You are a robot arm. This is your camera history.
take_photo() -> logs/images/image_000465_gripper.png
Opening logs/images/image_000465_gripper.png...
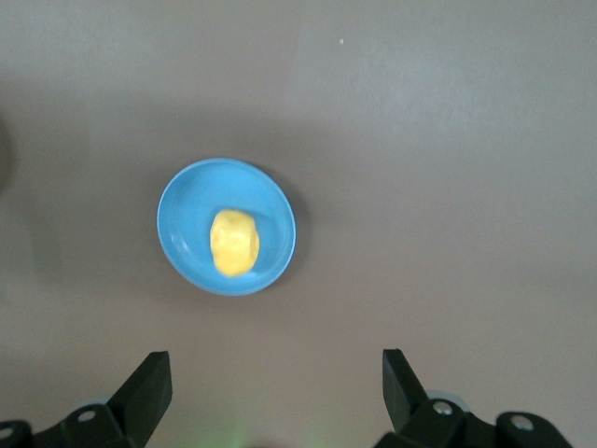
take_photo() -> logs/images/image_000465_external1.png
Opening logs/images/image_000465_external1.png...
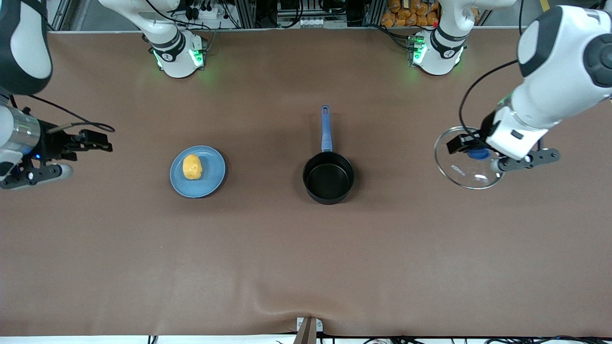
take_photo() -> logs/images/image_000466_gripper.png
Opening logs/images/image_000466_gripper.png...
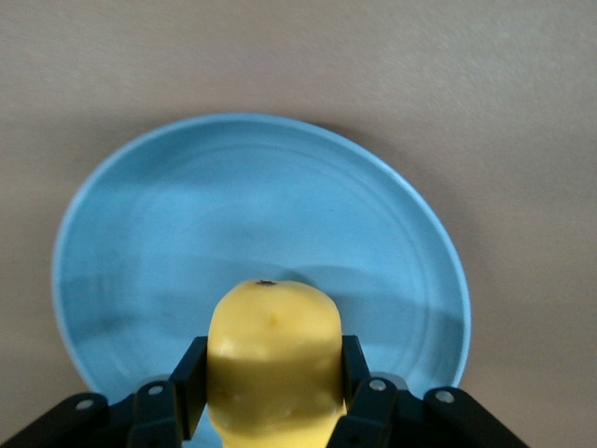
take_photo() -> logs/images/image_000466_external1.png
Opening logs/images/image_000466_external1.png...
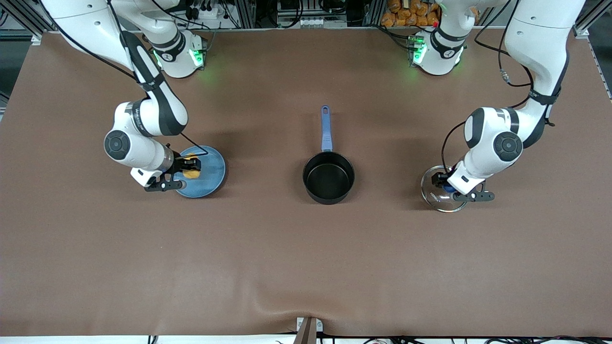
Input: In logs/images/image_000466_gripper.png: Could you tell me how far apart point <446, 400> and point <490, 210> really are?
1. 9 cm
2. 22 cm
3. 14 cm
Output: 1
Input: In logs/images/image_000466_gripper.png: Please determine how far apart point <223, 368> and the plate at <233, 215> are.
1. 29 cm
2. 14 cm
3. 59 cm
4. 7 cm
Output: 4
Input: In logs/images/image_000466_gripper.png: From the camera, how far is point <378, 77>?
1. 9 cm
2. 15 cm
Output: 2
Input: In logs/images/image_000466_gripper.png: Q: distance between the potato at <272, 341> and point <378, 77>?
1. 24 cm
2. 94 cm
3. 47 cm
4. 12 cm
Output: 4
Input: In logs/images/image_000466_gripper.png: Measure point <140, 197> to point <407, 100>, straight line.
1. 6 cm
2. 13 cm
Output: 2
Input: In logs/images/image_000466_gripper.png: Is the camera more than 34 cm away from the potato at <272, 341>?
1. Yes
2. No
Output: 2
